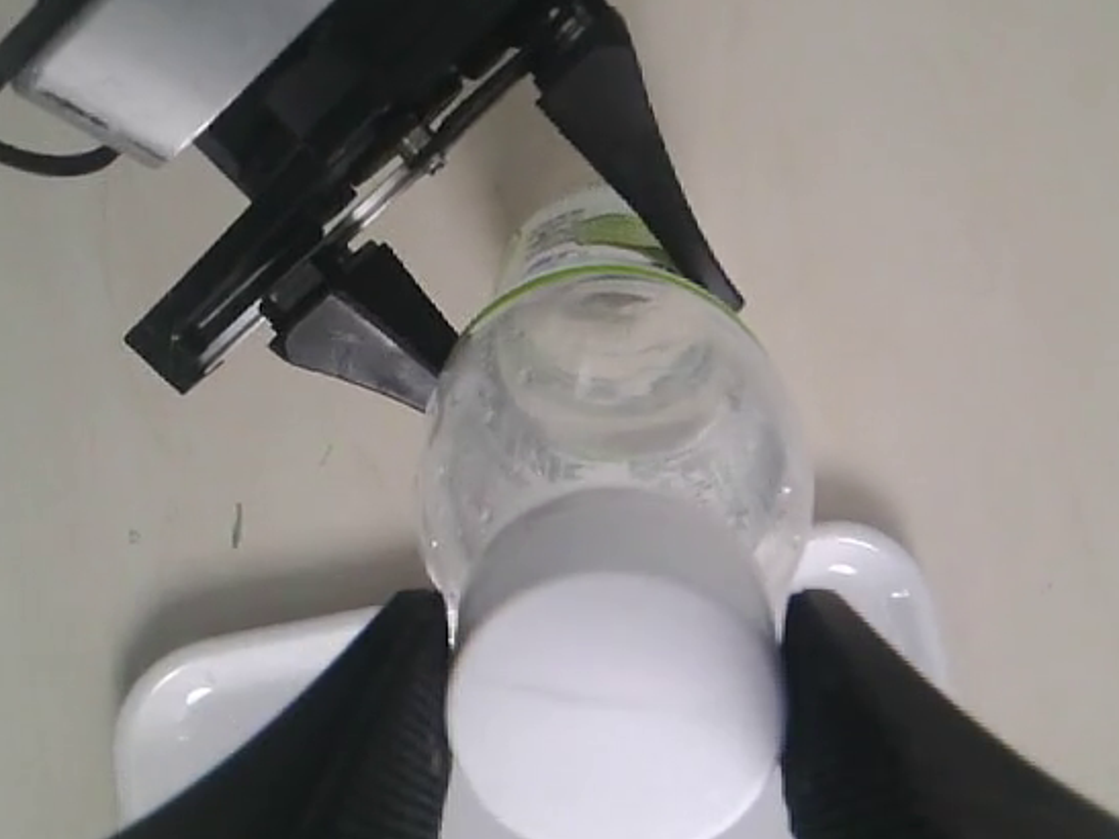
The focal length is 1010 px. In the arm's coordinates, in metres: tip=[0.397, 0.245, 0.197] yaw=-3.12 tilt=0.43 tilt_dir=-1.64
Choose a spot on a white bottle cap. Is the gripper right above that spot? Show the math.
White bottle cap: at (624, 604)
Spot straight below the gripper: (570, 535)
Offset right in the picture ≈ -0.002 m
Offset up in the picture ≈ 0.010 m, ignoring height (the point only appears below the landing spot because of the viewpoint)
Picture right, in the arm's axes = (cos(yaw), sin(yaw)) = (cos(-3.12), sin(-3.12)) = (-1.000, -0.022)
Picture up, in the arm's axes = (-sin(yaw), cos(yaw)) = (0.022, -1.000)
Move = offset right × picture right + offset up × picture up = -0.002 × (-1.000, -0.022) + 0.010 × (0.022, -1.000) = (0.002, -0.010) m
Goal = tip + move = (0.397, 0.245) + (0.002, -0.010) = (0.399, 0.235) m
Length of the move = √(0.002² + (-0.010)²) = 0.010 m
Lined up (within 0.02 m)? 0.010 < 0.02, so yes
